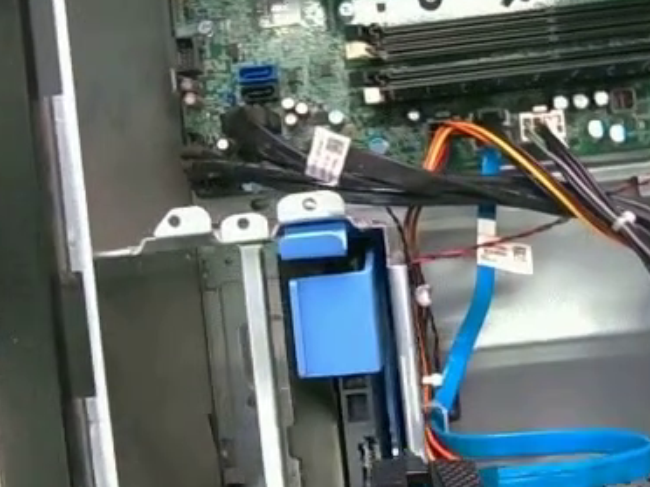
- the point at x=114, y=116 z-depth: 238 mm.
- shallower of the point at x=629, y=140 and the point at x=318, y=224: The point at x=318, y=224.
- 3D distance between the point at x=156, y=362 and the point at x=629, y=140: 224 mm.
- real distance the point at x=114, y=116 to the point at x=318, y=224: 96 mm.
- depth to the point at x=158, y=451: 257 mm.
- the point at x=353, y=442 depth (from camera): 186 mm.
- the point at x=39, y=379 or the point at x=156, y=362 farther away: The point at x=156, y=362.
